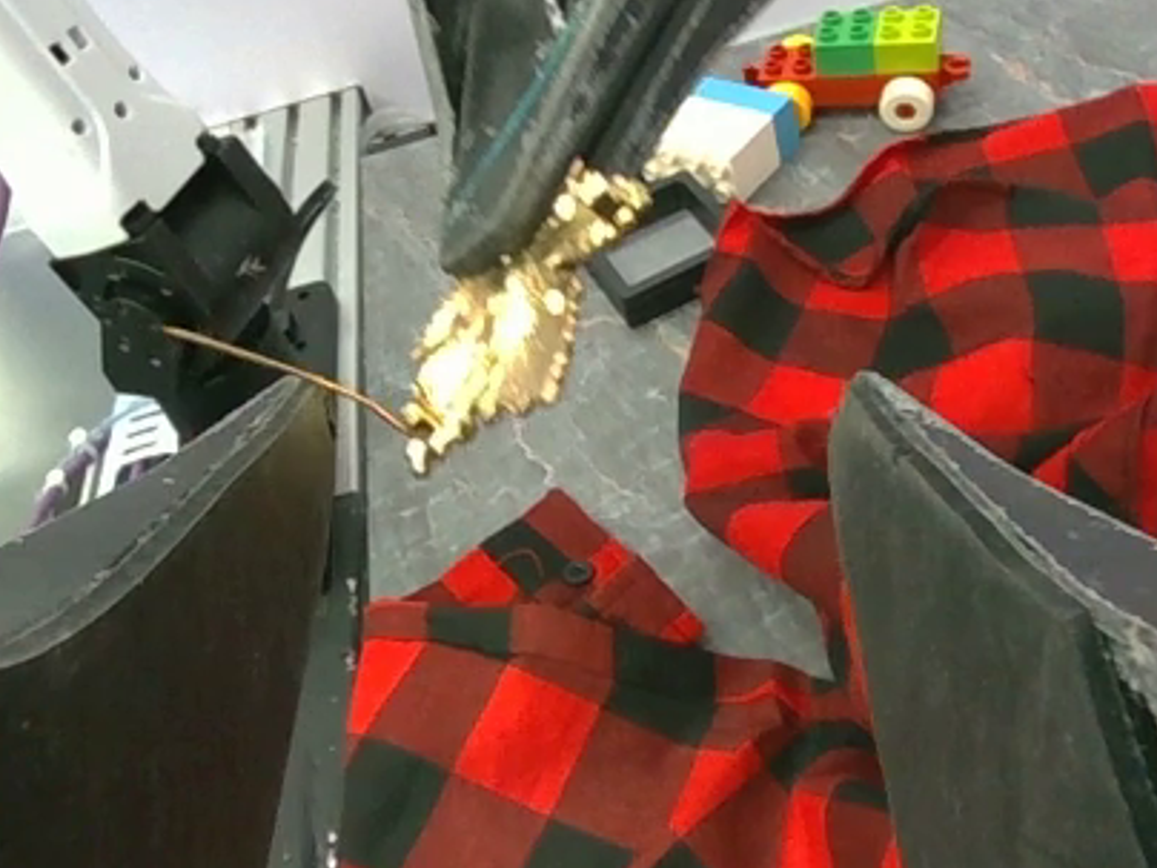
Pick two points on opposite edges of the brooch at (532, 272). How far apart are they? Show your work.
Physical size ≈ 4.1 cm
Edge pixels: (450, 447), (582, 167)
Size in the image = √((582 - 450)² + (447 - 167)²) = 310 px
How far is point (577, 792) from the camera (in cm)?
40.5
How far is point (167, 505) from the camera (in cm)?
10.1
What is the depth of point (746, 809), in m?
0.386
